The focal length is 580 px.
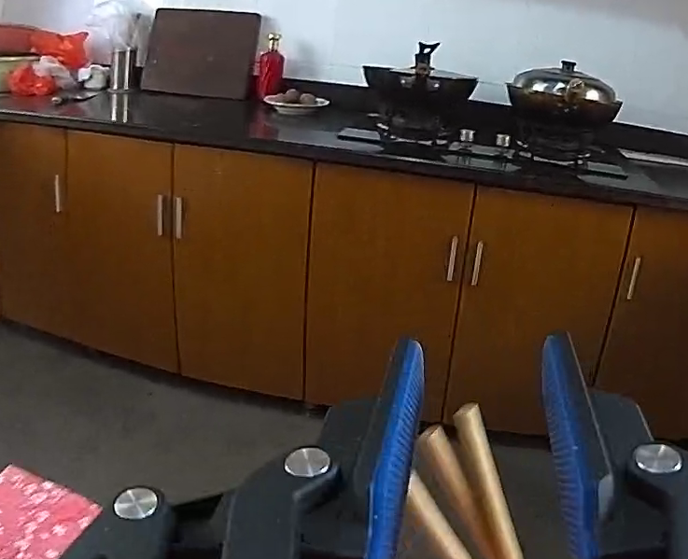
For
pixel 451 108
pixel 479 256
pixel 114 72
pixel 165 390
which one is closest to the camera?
pixel 479 256

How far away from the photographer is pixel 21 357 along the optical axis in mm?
1638

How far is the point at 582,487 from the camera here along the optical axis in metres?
0.072

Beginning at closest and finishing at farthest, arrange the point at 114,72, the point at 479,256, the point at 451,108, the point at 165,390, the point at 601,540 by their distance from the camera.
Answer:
the point at 601,540
the point at 479,256
the point at 451,108
the point at 165,390
the point at 114,72

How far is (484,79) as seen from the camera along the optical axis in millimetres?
1684

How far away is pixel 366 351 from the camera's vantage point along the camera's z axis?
4.830ft

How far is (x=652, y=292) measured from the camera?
1248 millimetres

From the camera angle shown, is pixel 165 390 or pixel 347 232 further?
pixel 165 390

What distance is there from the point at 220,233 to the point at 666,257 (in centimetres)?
109.4

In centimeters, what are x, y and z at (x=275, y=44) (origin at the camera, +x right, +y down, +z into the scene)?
(-24.7, -74.4, 175.6)

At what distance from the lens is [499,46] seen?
1.637 meters

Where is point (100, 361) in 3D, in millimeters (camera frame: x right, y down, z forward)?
(-785, 272, 1713)

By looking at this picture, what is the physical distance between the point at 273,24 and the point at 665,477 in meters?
1.934

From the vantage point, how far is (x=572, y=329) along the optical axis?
1.329m

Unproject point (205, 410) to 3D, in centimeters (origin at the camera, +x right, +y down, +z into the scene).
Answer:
(-39.9, 36.8, 157.1)

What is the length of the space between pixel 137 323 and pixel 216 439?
415 millimetres

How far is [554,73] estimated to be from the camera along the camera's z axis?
133.9 cm

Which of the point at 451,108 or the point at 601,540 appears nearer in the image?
the point at 601,540

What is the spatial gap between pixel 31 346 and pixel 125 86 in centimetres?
93.7

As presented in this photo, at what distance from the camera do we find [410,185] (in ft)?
4.219

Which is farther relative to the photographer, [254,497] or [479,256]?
[479,256]

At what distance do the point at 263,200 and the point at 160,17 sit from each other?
3.092 feet

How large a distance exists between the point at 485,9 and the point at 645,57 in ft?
1.769
